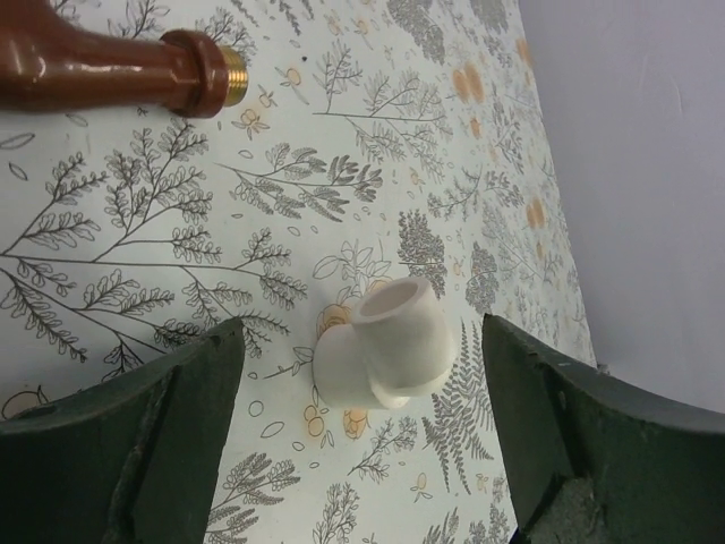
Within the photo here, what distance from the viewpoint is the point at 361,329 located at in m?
0.160

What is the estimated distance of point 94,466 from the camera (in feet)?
0.218

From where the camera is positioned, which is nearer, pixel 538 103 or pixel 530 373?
pixel 530 373

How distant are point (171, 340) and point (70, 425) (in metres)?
0.077

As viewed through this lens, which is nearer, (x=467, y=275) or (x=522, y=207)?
(x=467, y=275)

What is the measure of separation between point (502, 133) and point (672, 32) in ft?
1.129

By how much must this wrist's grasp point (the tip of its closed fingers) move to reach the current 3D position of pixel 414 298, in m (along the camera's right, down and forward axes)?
(0.018, -0.011, 0.008)

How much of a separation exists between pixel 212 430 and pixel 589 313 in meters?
0.693

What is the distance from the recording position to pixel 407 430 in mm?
234

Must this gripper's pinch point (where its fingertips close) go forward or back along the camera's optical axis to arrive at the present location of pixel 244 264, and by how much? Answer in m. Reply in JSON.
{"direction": "forward", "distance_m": 0.019}

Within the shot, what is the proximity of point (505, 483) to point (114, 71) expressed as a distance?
33.5 cm

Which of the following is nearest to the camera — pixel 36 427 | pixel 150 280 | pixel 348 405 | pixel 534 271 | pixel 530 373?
pixel 36 427

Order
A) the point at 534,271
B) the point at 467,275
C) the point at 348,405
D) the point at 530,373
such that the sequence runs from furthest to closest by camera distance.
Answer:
1. the point at 534,271
2. the point at 467,275
3. the point at 348,405
4. the point at 530,373

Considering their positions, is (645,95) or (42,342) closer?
(42,342)

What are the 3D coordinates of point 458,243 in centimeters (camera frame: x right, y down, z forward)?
(6.5, -2.2, 32.6)

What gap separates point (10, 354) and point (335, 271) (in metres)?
0.127

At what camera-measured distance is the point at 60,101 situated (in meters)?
0.111

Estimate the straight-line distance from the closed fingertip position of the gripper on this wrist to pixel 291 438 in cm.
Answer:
5.7

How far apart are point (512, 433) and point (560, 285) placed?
471 millimetres

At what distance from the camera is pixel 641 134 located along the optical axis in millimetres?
622

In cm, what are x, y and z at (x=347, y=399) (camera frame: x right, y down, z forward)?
(-0.9, 5.1, 18.1)

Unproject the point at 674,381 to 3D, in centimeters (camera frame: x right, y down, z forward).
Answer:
(45.0, 15.9, 64.7)

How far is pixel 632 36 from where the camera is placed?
0.614 meters

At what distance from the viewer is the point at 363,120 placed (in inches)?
9.91

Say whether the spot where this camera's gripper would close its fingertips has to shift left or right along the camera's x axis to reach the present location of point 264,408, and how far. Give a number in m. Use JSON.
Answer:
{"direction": "left", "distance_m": 0.037}

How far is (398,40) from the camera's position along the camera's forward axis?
30.5 centimetres

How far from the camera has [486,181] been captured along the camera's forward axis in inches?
15.70
